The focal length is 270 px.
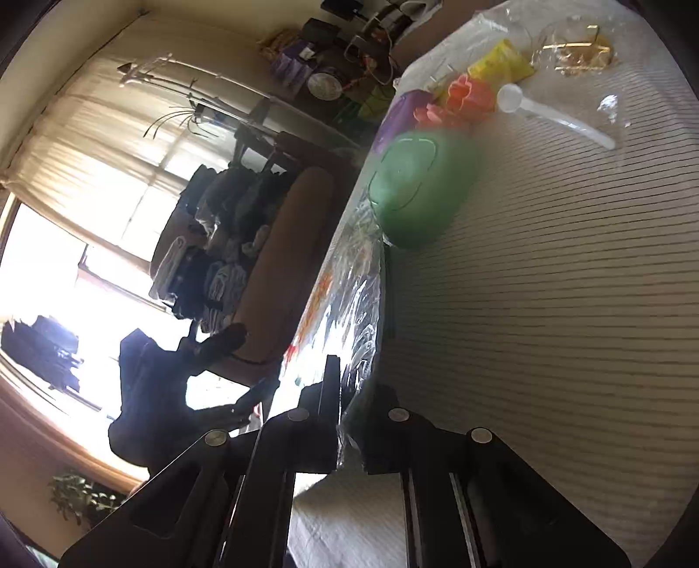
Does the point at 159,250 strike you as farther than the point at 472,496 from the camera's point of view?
Yes

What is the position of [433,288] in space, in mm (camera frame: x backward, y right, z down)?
(-183, 63, -2)

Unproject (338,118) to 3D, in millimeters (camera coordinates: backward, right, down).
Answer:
(-1431, -34, -1073)

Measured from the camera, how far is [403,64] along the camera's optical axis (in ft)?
2.529

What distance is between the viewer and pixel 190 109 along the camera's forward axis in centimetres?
103.1

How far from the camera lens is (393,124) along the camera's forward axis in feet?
0.933

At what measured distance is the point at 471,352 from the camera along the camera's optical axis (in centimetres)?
13.5

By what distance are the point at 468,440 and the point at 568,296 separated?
85 mm

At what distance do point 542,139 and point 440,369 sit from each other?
177mm

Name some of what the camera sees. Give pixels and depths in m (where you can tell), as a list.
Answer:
- white plastic scoop [555, 116]
- package [349, 306]
- mint-green lidded box [419, 187]: 0.202 m

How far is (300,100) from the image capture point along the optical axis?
149.8 cm

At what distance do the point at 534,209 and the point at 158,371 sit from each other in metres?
0.267

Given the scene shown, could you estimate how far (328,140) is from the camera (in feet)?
4.272

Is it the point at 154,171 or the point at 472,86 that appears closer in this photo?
the point at 472,86

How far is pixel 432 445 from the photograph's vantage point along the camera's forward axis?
6.3cm

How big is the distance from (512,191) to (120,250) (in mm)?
1700

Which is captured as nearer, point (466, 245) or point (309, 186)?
point (466, 245)

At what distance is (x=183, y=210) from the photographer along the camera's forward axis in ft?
3.188
